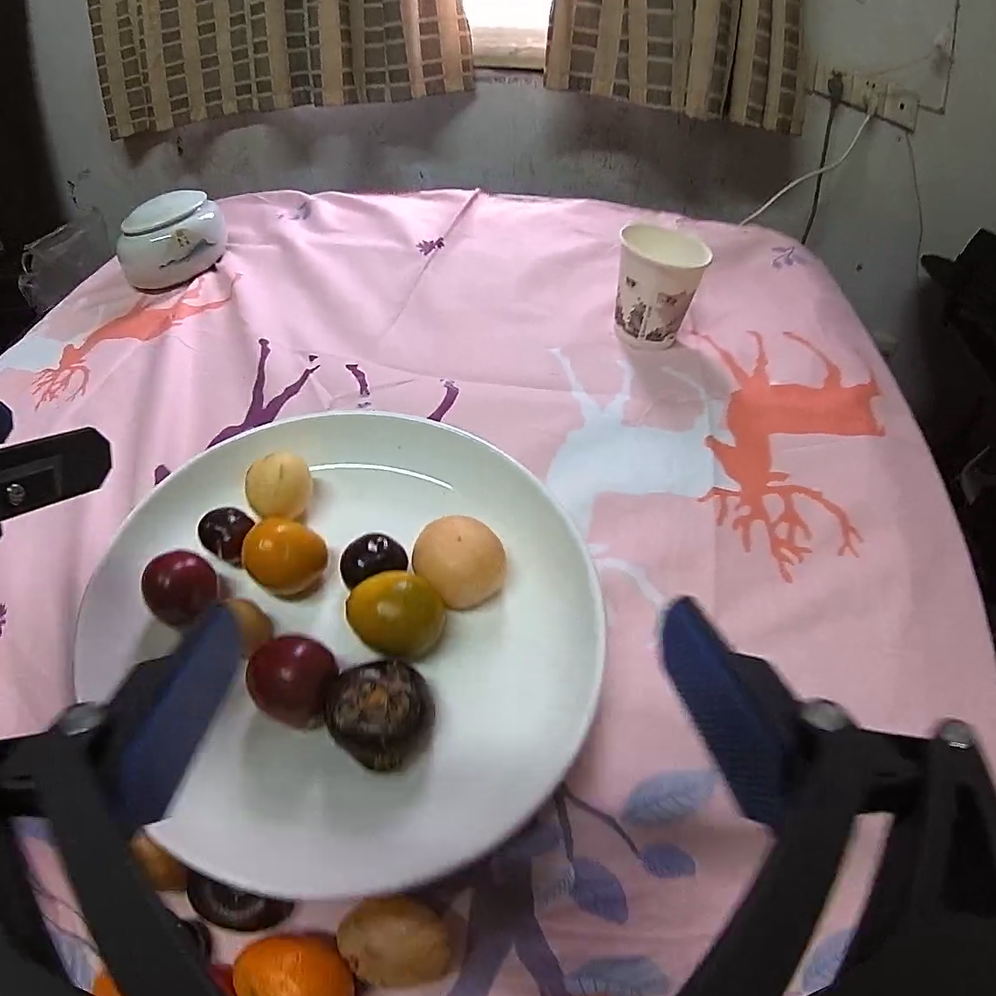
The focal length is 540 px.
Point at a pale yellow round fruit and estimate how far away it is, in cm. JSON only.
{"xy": [279, 484], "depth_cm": 27.4}
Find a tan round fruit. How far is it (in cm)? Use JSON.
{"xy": [459, 550], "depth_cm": 24.6}
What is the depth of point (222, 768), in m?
0.199
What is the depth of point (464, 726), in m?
0.215
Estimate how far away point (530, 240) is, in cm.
53.0
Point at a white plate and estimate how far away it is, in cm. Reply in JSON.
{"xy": [532, 761], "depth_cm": 19.0}
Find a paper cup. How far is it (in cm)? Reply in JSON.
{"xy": [660, 297], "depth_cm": 36.3}
